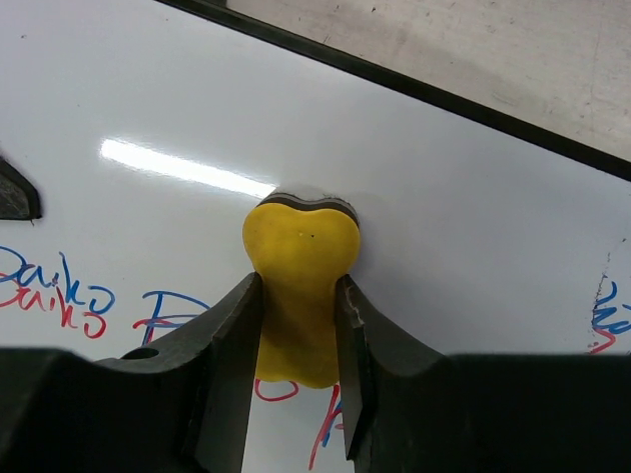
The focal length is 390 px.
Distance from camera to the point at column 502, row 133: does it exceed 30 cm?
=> no
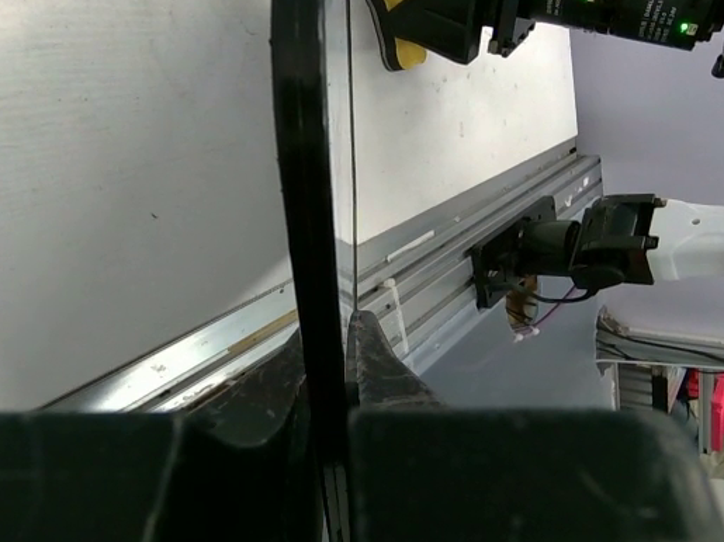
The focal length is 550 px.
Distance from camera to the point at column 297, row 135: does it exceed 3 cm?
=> yes
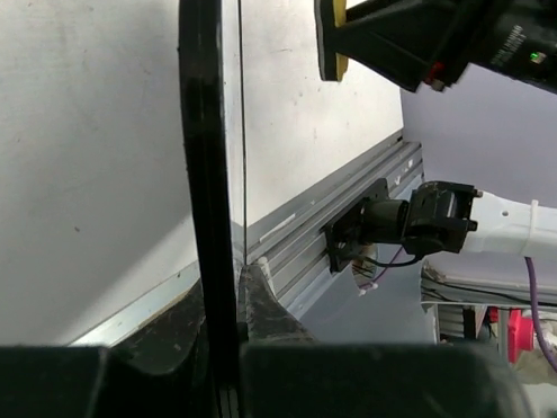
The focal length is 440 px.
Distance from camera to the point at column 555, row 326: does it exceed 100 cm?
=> yes
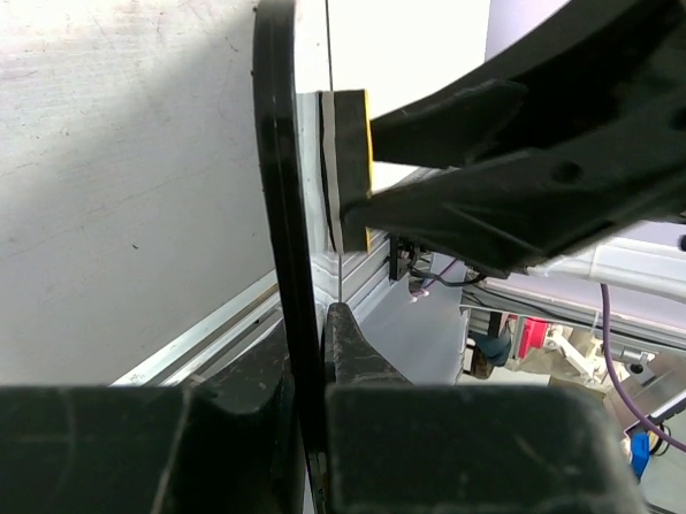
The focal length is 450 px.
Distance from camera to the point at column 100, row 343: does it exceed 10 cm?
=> yes
